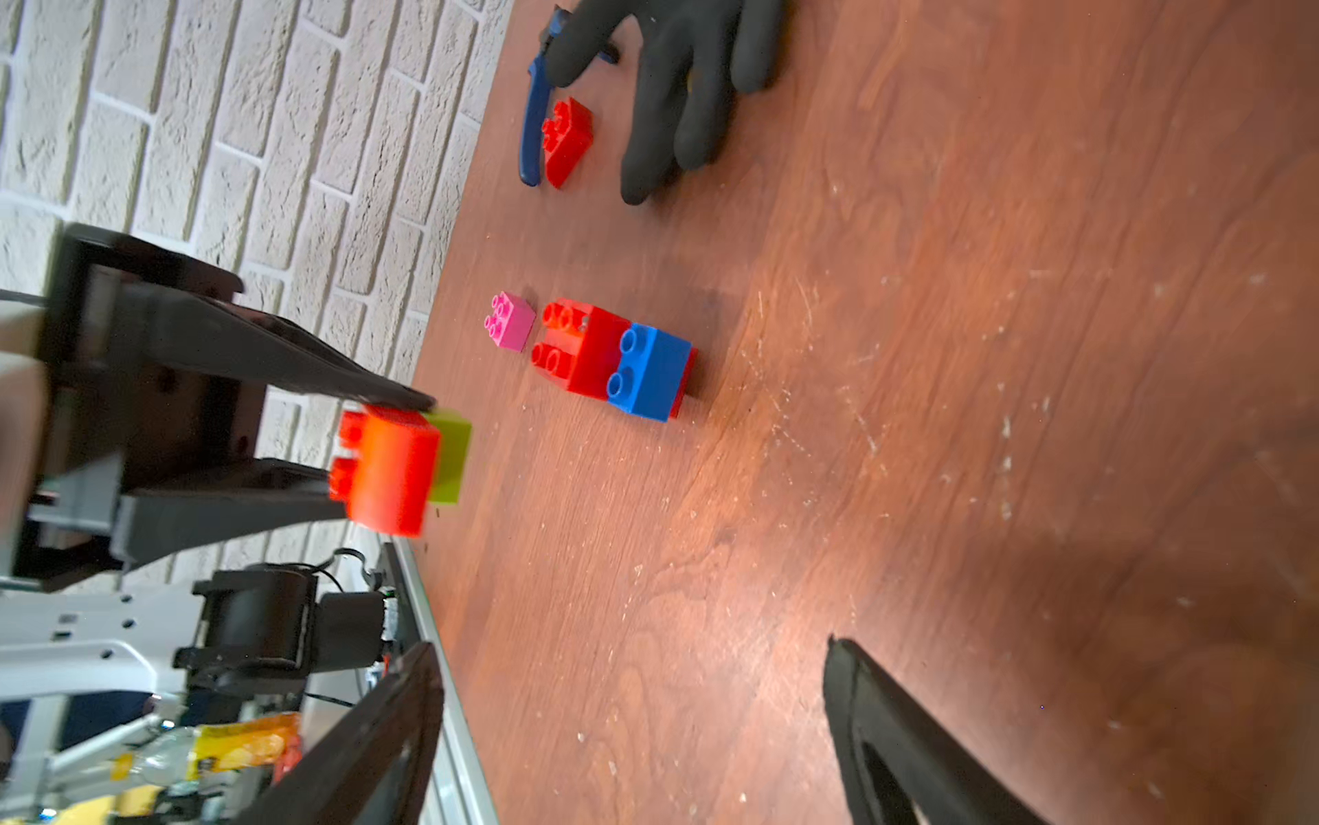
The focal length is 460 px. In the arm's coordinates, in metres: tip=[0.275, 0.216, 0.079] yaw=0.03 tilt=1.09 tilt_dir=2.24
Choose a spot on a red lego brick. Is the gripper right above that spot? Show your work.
Red lego brick: at (570, 135)
Where the gripper would land: (816, 641)
Gap right in the picture ≈ -0.132 m
Gap up in the picture ≈ 0.279 m
Picture right, in the arm's axes = (cos(yaw), sin(yaw)) = (cos(0.03), sin(0.03)) = (1.000, 0.030)
Picture up, in the arm's axes = (-sin(yaw), cos(yaw)) = (-0.030, 1.000)
Move = gap right × picture right + gap up × picture up = -0.132 × (1.000, 0.030) + 0.279 × (-0.030, 1.000) = (-0.140, 0.275) m
New position = tip + move = (0.275, 0.216) + (-0.140, 0.275) = (0.135, 0.491) m
Length of the move = √((-0.140)² + 0.275²) = 0.309 m
Lined up (within 0.02 m)? 0.309 ≥ 0.02, so no
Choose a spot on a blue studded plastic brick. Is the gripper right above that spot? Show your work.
Blue studded plastic brick: at (648, 379)
Where the gripper would land: (816, 641)
Gap right in the picture ≈ -0.037 m
Gap up in the picture ≈ 0.081 m
Picture right, in the arm's axes = (cos(yaw), sin(yaw)) = (cos(0.03), sin(0.03)) = (1.000, 0.030)
Picture up, in the arm's axes = (-sin(yaw), cos(yaw)) = (-0.030, 1.000)
Move = gap right × picture right + gap up × picture up = -0.037 × (1.000, 0.030) + 0.081 × (-0.030, 1.000) = (-0.039, 0.080) m
New position = tip + move = (0.275, 0.216) + (-0.039, 0.080) = (0.236, 0.296) m
Length of the move = √((-0.039)² + 0.080²) = 0.089 m
Lined up (within 0.02 m)? 0.089 ≥ 0.02, so no
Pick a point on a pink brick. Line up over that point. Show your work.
Pink brick: at (510, 319)
Where the gripper would land: (816, 641)
Gap right in the picture ≈ -0.202 m
Gap up in the picture ≈ 0.178 m
Picture right, in the arm's axes = (cos(yaw), sin(yaw)) = (cos(0.03), sin(0.03)) = (1.000, 0.030)
Picture up, in the arm's axes = (-sin(yaw), cos(yaw)) = (-0.030, 1.000)
Move = gap right × picture right + gap up × picture up = -0.202 × (1.000, 0.030) + 0.178 × (-0.030, 1.000) = (-0.207, 0.172) m
New position = tip + move = (0.275, 0.216) + (-0.207, 0.172) = (0.068, 0.388) m
Length of the move = √((-0.207)² + 0.172²) = 0.269 m
Lined up to begin with (within 0.02 m)? 0.269 ≥ 0.02, so no
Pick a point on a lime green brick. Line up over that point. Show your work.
Lime green brick: at (455, 427)
Where the gripper would land: (816, 641)
Gap right in the picture ≈ -0.097 m
Gap up in the picture ≈ 0.067 m
Picture right, in the arm's axes = (cos(yaw), sin(yaw)) = (cos(0.03), sin(0.03)) = (1.000, 0.030)
Picture up, in the arm's axes = (-sin(yaw), cos(yaw)) = (-0.030, 1.000)
Move = gap right × picture right + gap up × picture up = -0.097 × (1.000, 0.030) + 0.067 × (-0.030, 1.000) = (-0.099, 0.064) m
New position = tip + move = (0.275, 0.216) + (-0.099, 0.064) = (0.176, 0.280) m
Length of the move = √((-0.099)² + 0.064²) = 0.118 m
Lined up to begin with (within 0.02 m)? 0.118 ≥ 0.02, so no
